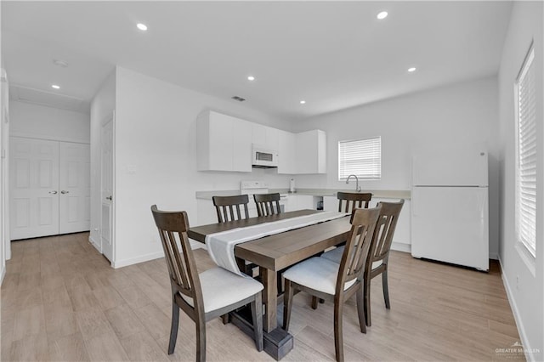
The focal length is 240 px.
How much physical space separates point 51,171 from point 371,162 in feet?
20.9

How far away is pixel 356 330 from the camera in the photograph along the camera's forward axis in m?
1.78

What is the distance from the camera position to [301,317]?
1952 mm

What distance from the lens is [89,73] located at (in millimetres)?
3270

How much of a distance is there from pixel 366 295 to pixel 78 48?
3.79 m

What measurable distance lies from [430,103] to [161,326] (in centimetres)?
459

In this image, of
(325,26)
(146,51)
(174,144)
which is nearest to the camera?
(325,26)

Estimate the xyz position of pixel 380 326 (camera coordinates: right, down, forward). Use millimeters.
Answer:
(827, 1112, 1818)

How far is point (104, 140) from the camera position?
144 inches

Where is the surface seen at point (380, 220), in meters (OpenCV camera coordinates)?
(0.78, 0.29, 1.72)

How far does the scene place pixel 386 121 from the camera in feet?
14.0

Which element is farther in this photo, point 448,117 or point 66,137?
point 66,137

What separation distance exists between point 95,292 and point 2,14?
2.69 m

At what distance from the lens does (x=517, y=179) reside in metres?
2.05

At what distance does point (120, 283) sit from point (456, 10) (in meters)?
4.16

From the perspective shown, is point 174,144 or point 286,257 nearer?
point 286,257

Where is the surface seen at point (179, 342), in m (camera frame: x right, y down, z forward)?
(-0.64, 1.12, 1.66)

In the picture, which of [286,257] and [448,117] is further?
[448,117]

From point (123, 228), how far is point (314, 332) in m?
2.67

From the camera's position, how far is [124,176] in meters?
3.12

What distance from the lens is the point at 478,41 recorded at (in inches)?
96.8

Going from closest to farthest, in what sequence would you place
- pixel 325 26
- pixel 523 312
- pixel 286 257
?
pixel 286 257 → pixel 523 312 → pixel 325 26

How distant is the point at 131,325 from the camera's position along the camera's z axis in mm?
1851
